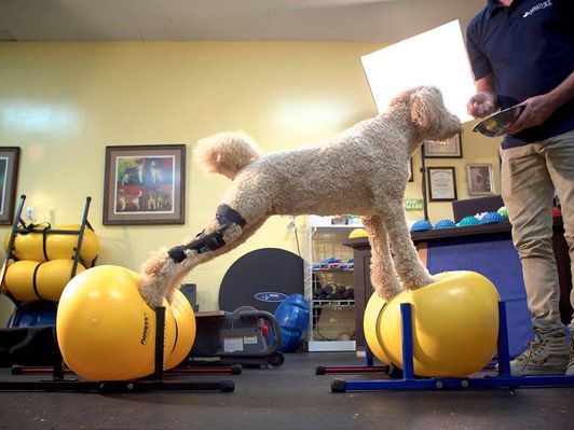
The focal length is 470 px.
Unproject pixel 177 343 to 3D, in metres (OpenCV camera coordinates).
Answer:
(-0.36, 0.43, 1.57)

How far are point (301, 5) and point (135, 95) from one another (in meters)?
1.62

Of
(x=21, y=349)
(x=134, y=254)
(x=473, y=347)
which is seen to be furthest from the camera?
(x=134, y=254)

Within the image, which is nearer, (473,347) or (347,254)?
(473,347)

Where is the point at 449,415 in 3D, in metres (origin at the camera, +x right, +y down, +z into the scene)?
(0.32, 0.40, 0.93)

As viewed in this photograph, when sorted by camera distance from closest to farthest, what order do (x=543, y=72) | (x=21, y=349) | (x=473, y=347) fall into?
1. (x=473, y=347)
2. (x=543, y=72)
3. (x=21, y=349)

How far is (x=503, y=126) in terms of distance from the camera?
1.36m

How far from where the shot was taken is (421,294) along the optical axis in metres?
1.22

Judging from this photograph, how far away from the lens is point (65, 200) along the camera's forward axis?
3.94 metres

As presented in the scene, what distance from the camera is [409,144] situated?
52.3 inches

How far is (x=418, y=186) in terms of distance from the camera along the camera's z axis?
3994 mm

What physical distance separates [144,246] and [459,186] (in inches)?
107

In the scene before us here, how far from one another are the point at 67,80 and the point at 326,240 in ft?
8.72

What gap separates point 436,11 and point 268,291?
265 centimetres

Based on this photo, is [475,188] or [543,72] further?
[475,188]

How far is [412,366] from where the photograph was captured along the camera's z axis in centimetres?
122

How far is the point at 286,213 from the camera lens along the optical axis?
1268 mm

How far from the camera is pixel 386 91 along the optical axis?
11.8ft

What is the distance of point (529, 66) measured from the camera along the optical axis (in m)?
1.43

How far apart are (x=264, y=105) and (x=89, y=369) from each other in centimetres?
323

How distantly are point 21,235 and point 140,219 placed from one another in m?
0.86

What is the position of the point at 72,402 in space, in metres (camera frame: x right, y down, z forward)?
(-0.52, 0.46, 1.16)
